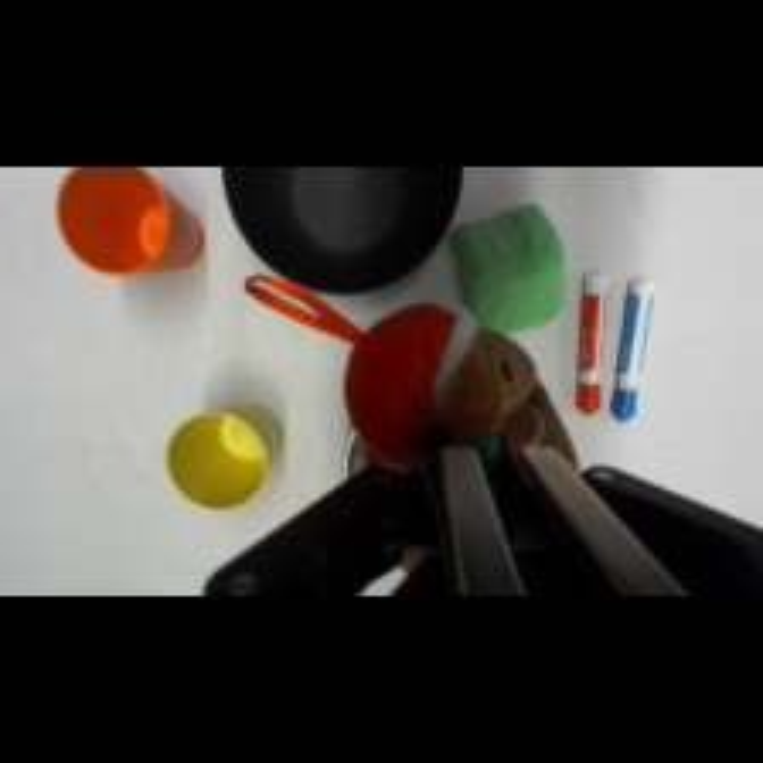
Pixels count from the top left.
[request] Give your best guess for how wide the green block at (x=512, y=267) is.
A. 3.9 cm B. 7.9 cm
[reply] B
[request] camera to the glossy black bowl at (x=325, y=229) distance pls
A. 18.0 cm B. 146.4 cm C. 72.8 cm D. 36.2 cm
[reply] D
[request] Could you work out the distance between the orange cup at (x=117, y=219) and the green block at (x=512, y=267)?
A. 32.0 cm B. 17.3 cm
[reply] A
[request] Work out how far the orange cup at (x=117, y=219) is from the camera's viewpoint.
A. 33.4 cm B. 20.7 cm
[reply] A
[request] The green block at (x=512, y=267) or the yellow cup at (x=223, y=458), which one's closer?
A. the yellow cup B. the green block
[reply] B
